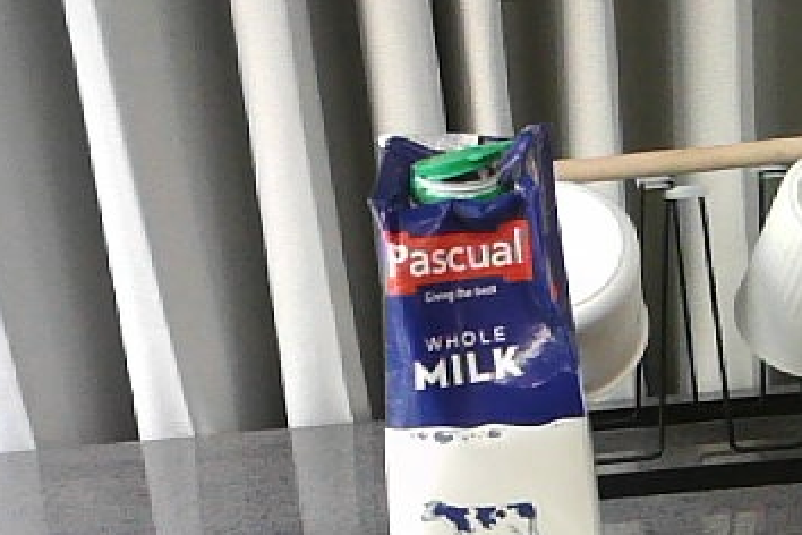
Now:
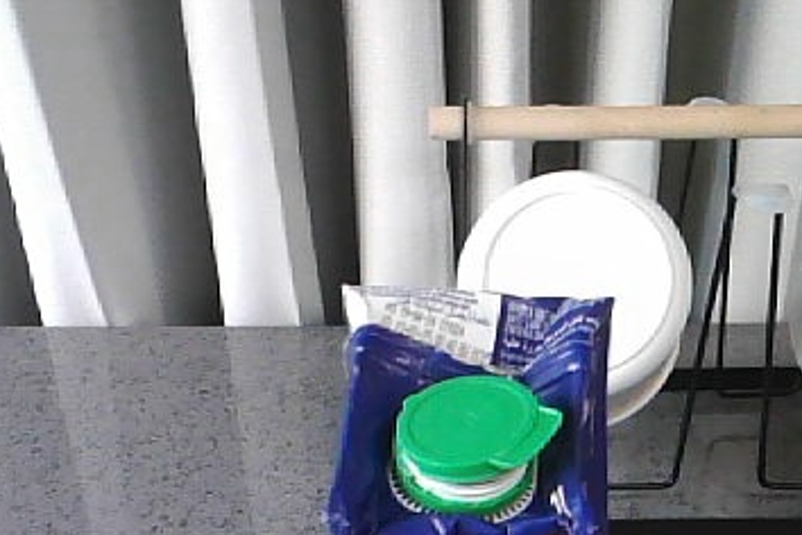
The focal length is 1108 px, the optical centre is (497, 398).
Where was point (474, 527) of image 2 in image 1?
[463, 207]
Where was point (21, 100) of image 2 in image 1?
[134, 247]
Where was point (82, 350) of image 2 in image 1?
[175, 448]
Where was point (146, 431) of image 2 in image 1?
[229, 480]
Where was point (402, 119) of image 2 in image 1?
hidden
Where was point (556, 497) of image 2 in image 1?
[515, 190]
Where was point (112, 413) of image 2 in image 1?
[200, 474]
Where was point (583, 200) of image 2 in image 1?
hidden
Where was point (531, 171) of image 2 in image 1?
hidden
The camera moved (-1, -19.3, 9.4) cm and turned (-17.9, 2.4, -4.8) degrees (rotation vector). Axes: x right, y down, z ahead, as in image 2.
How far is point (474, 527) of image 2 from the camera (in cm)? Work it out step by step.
Same point in image 1: (463, 207)
Lens distortion: small
Corrected for the turn = (463, 207) rotated by (17.9, -2.4, 4.8) degrees = (443, -188)
Shift in y = -188 − 527 = -715 px
Pixels from centre = -188 − 398 = -586 px
Depth = (focal length × move down − pixels from centre × move ahead) ÷ shift = (1108 × (-19.3) − (-586) × 9.4) ÷ (-715) = (-21384.4 − (-5508.4)) ÷ (-715) = -15876 ÷ (-715) = 22.2 cm
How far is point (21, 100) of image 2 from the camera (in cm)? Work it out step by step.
Same point in image 1: (134, 247)
Lens distortion: small
Corrected for the turn = (134, 247) rotated by (17.9, -2.4, 4.8) degrees = (72, -177)
Shift in y = -177 − 100 = -277 px
Pixels from centre = -177 − 398 = -575 px
Depth = (focal length × move down − pixels from centre × move ahead) ÷ shift = (1108 × (-19.3) − (-575) × 9.4) ÷ (-277) = (-21384.4 − (-5405)) ÷ (-277) = -15979.4 ÷ (-277) = 57.7 cm
